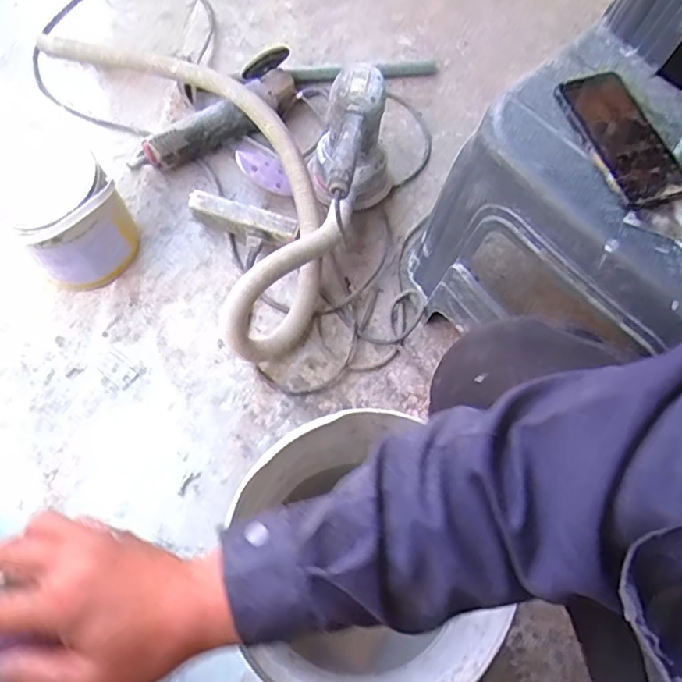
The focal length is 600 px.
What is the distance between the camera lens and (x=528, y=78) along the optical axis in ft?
2.122

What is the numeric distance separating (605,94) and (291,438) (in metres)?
0.481

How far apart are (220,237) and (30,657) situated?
0.677 meters

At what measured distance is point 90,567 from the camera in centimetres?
37.0

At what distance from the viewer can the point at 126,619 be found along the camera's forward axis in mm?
360

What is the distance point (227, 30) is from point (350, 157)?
1.704 ft

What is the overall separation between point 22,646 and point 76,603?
0.046 metres

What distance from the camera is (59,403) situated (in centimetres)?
83.5

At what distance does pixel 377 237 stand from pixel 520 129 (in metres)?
0.346

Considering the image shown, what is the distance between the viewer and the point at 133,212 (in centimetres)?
97.3

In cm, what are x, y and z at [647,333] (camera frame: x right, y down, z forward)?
(30.0, -0.7, 58.7)

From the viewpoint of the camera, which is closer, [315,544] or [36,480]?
[315,544]

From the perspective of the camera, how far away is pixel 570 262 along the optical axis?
0.604 m

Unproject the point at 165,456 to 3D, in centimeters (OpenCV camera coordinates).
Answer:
(-23.8, 15.6, 81.0)

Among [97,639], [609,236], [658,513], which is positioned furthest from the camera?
[609,236]

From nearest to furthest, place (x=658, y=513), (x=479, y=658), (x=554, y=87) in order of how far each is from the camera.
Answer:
(x=658, y=513), (x=479, y=658), (x=554, y=87)

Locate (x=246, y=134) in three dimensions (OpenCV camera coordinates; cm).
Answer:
(-15.7, -34.5, 100.1)

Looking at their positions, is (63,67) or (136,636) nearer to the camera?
(136,636)

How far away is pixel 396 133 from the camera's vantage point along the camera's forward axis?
3.398 feet

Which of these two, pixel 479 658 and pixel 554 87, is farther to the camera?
pixel 554 87

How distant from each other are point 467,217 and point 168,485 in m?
0.515

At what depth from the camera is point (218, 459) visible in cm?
80.5

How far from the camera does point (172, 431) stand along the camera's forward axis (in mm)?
823
